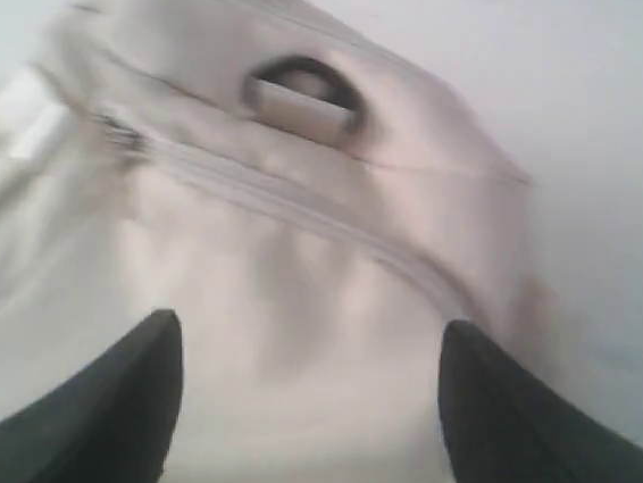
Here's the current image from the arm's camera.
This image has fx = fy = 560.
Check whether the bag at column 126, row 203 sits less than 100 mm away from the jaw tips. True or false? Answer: false
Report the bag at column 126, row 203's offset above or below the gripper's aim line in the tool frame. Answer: down by 31 mm
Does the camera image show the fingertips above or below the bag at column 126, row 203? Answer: below
